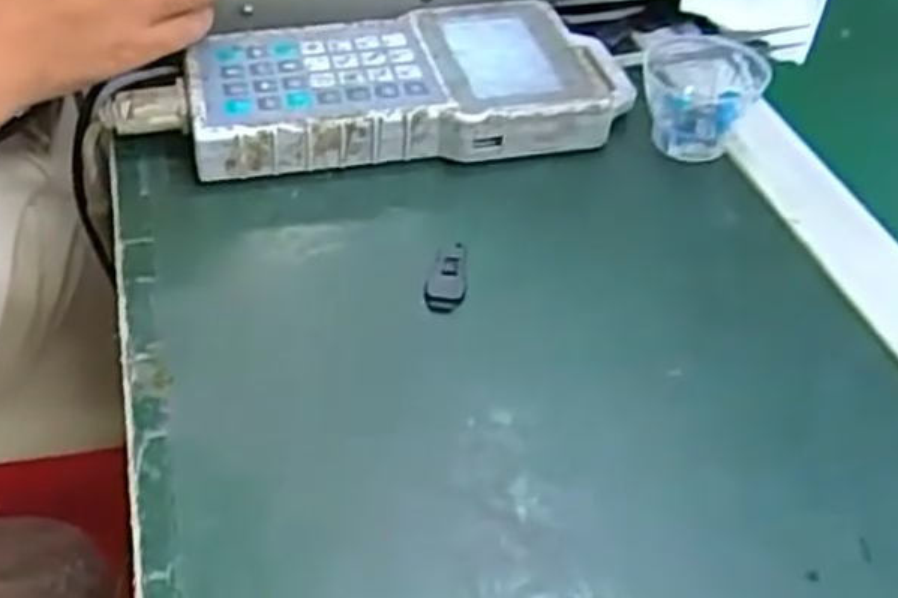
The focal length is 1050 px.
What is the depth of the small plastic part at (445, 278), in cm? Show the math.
Edge pixels: (447, 247), (447, 313)
Physical size ≈ 2.8 cm
Size in pixels = 313 - 247 = 66 px
Distance from the camera = focal length * physical size / size in pixels = 1050 * 2.8 / 66 = 44.5 cm
